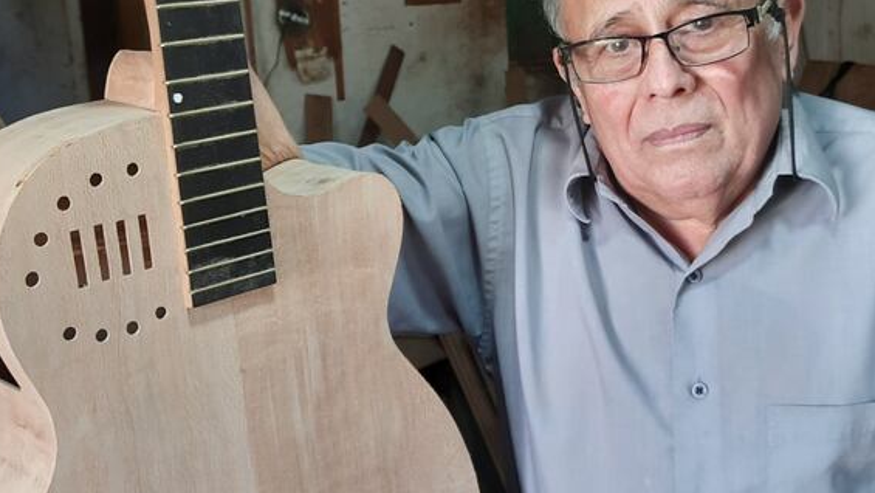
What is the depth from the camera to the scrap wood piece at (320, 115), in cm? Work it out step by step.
Edges: (317, 94), (317, 142)
Actual size across the line of sight ~ 17.4 cm
Apparent size = 142 - 94 = 48 px
Focal length ~ 970 px
Distance from the camera = focal length * actual size / apparent size = 970 * 17.4 / 48 = 351.6 cm
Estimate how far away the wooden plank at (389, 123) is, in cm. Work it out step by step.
Edges: (373, 95), (415, 142)
Actual size across the line of sight ~ 23.3 cm
Apparent size = sqrt((415 - 373)**2 + (142 - 95)**2) = 63 px
Distance from the camera = focal length * actual size / apparent size = 970 * 23.3 / 63 = 358.7 cm
